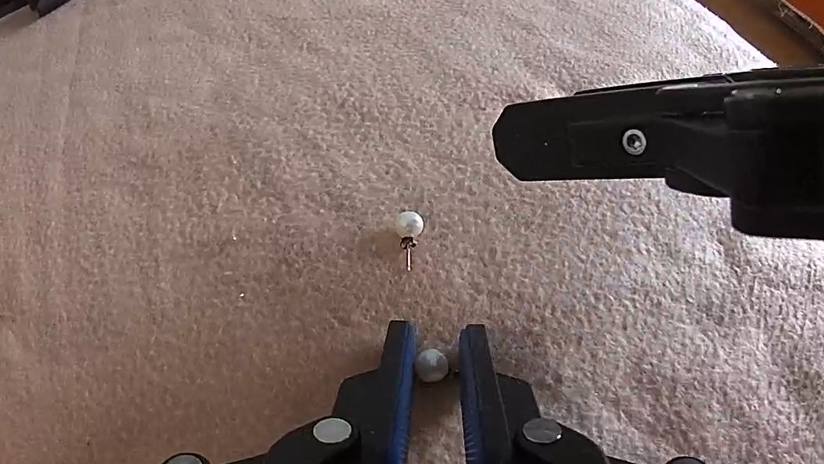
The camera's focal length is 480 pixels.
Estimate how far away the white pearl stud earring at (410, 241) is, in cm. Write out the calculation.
Physical size ≈ 1.7 cm
Endpoints: (410, 211), (410, 269)
Size in pixels = 269 − 211 = 58 px
Distance from the camera = focal length × physical size ÷ size in pixels = 480 × 1.7 ÷ 58 = 14.1 cm
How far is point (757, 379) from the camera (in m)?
0.13
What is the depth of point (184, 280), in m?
0.13
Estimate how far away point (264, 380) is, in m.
0.11
